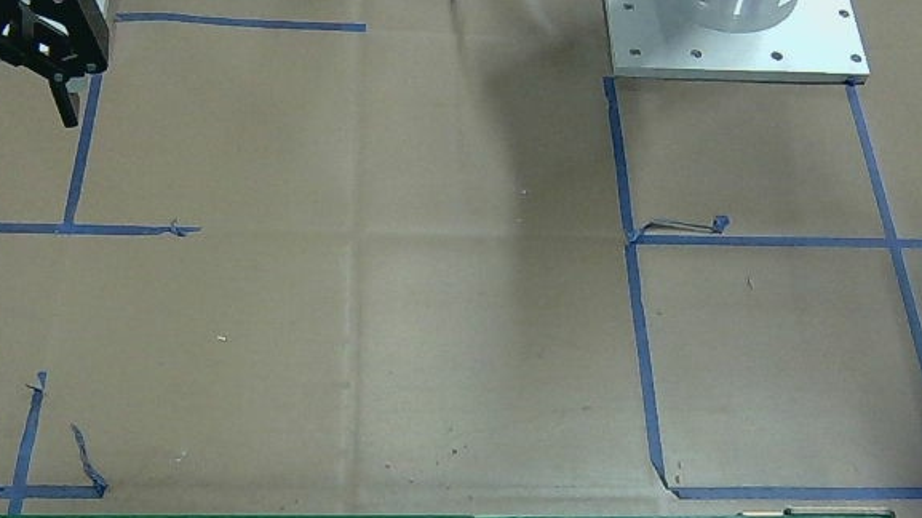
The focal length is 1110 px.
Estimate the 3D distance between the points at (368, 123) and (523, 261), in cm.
20.2
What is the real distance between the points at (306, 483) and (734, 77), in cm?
58.0
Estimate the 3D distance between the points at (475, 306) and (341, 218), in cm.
14.6
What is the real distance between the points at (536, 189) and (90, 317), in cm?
40.4
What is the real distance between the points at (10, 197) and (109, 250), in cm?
10.9
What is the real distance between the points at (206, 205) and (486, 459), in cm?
33.9
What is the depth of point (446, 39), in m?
1.096
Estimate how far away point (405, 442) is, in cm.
87.8
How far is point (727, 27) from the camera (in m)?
1.096
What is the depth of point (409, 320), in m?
0.933
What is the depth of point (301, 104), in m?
1.035
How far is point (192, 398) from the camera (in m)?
0.890
